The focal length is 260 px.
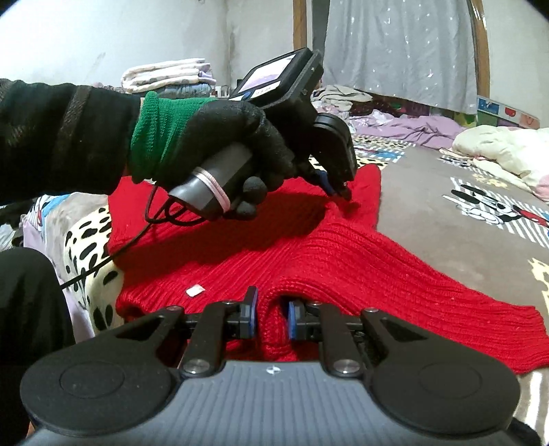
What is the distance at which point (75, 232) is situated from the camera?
28.7 cm

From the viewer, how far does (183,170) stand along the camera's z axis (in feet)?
0.566

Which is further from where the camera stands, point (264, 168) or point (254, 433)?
point (264, 168)

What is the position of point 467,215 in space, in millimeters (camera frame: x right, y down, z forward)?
(318, -27, 322)

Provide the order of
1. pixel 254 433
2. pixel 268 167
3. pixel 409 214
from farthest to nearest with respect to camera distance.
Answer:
pixel 409 214 → pixel 268 167 → pixel 254 433

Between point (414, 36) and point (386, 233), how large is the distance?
1767mm

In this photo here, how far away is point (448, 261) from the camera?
0.214 meters

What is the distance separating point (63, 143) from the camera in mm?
104

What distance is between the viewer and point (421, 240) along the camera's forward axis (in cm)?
25.3

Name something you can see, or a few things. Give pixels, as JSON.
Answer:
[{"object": "cable", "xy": [137, 236]}, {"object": "small white tag", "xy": [194, 291]}, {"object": "sweater", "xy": [343, 254]}]

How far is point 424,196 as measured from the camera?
1.274 ft

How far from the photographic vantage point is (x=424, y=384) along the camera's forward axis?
44 millimetres

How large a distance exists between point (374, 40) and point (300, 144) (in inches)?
70.01

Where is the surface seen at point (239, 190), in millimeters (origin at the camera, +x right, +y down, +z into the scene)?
(-25, -33, 199)

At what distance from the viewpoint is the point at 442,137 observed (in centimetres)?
106.9

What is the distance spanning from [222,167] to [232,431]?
0.567 ft

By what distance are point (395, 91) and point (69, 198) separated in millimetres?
1830

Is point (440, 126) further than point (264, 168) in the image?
Yes
